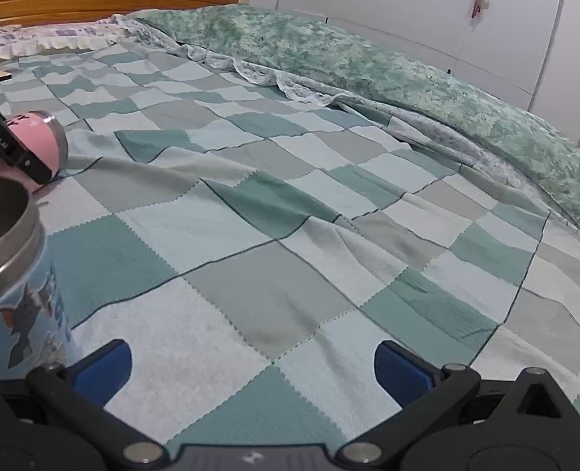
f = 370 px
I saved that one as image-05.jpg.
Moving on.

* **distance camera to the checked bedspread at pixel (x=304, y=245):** 34.6 centimetres
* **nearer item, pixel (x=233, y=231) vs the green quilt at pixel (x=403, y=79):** Pixel (x=233, y=231)
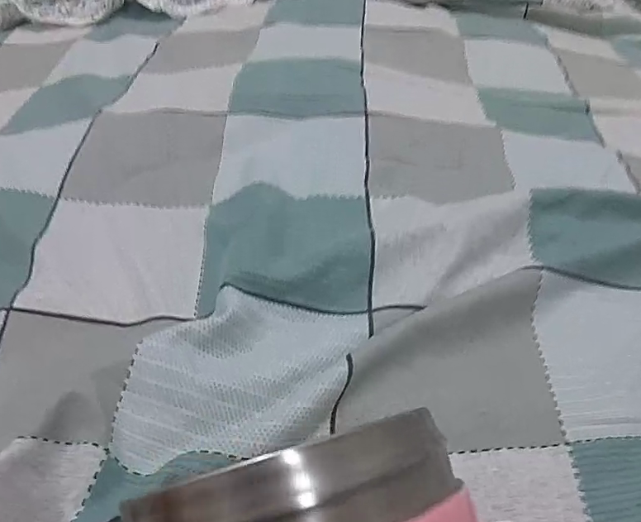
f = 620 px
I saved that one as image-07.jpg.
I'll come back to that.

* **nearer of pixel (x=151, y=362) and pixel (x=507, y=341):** Pixel (x=151, y=362)
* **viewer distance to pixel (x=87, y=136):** 42.9 centimetres
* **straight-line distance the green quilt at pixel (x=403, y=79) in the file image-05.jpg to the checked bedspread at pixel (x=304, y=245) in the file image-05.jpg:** 65.3 centimetres
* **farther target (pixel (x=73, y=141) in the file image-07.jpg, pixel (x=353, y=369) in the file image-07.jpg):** Pixel (x=73, y=141) in the file image-07.jpg
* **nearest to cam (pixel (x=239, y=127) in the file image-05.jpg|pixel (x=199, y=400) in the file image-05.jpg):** Pixel (x=199, y=400) in the file image-05.jpg
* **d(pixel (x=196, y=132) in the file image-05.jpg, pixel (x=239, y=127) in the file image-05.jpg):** 7.9 centimetres
